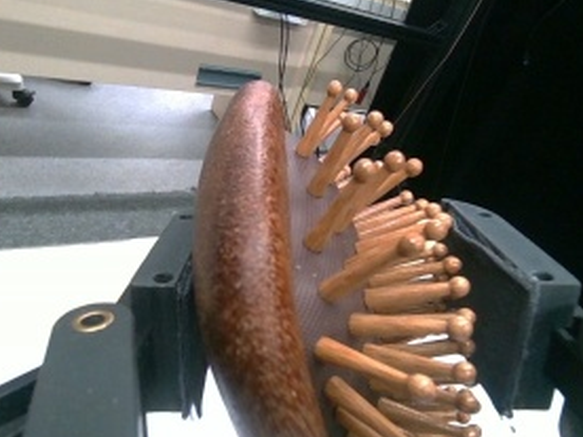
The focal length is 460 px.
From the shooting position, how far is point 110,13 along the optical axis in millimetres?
1136

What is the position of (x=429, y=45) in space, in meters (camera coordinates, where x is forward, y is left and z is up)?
(1.265, -0.382, 0.480)

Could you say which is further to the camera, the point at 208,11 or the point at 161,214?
the point at 161,214

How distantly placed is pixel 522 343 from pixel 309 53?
150.4 cm

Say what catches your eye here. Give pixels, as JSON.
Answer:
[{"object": "bristles", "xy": [393, 275]}]

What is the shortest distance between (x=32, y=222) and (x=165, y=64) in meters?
0.568

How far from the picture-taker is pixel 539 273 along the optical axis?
79 millimetres

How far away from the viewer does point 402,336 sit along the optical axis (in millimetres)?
86

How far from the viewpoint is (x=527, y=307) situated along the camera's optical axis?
77 millimetres

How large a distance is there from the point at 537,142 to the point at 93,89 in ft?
5.430

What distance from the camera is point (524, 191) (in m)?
1.348

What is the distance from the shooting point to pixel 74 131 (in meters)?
1.593

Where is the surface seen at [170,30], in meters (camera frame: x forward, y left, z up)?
(1.234, 0.333, 0.514)

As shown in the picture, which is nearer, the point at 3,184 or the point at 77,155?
the point at 3,184

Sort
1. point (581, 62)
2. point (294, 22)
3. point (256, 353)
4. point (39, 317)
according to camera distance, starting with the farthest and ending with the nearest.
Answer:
point (294, 22), point (581, 62), point (39, 317), point (256, 353)

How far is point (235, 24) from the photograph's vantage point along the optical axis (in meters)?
1.302

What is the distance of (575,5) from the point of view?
118.2 cm

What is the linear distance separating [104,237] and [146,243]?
0.946 m
